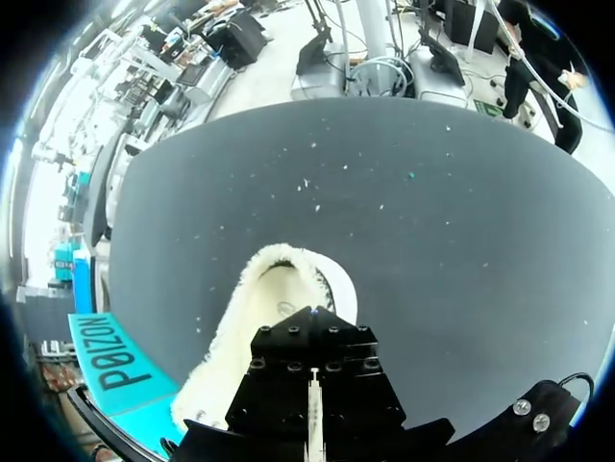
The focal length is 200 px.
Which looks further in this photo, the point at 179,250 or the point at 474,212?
the point at 179,250

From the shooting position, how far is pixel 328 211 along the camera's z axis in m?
0.158

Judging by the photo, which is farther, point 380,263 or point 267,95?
point 267,95

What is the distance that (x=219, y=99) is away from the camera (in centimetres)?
138.7

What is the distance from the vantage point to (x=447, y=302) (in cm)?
12.0

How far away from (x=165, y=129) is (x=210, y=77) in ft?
2.756

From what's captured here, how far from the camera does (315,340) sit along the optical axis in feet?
0.265

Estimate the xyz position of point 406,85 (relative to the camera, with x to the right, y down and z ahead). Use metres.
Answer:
(0.413, -0.671, 0.644)

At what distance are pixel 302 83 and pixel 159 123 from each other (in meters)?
2.319

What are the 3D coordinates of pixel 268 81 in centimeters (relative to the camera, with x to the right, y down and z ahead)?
(-35.3, -121.5, 122.2)

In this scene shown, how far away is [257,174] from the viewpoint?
0.608 ft

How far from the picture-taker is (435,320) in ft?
0.398

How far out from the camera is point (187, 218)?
21.2cm

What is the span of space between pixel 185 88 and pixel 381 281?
2008mm

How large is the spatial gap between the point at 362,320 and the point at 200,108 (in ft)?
6.561

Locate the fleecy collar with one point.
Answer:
[246,288]

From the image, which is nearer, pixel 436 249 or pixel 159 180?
pixel 436 249

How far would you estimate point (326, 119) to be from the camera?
171 mm
